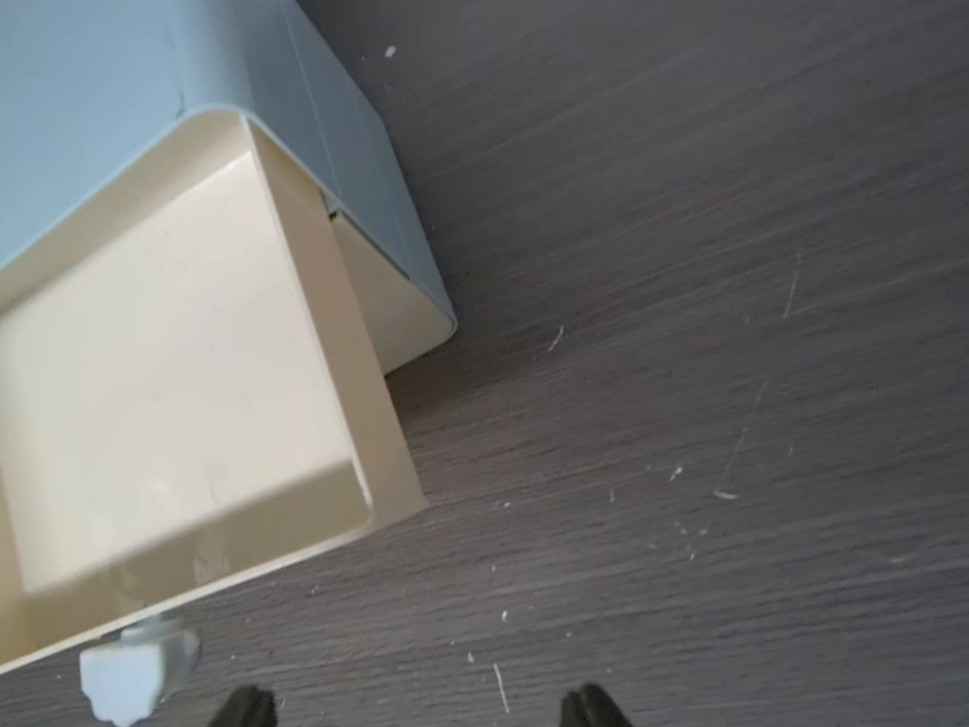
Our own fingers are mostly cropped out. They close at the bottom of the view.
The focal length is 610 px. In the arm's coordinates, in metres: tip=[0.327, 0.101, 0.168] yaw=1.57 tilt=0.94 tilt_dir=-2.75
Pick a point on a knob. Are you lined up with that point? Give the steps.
Knob: at (136, 675)
Going straight down, the gripper lands at: (631, 664)
Gap right in the image ≈ -0.103 m
Gap up in the image ≈ 0.000 m
Image right, in the arm's axes = (cos(yaw), sin(yaw)) = (cos(1.57), sin(1.57)) = (0.001, 1.000)
Image up, in the arm's axes = (-sin(yaw), cos(yaw)) = (-1.000, 0.001)
Move = gap right × image right + gap up × image up = -0.103 × (0.001, 1.000) + 0.000 × (-1.000, 0.001) = (0.000, -0.103) m
New position = tip + move = (0.327, 0.101) + (0.000, -0.103) = (0.327, -0.002) m
Length of the move = √(0.000² + (-0.103)²) = 0.103 m
Lined up (within 0.02 m)? 0.103 ≥ 0.02, so no
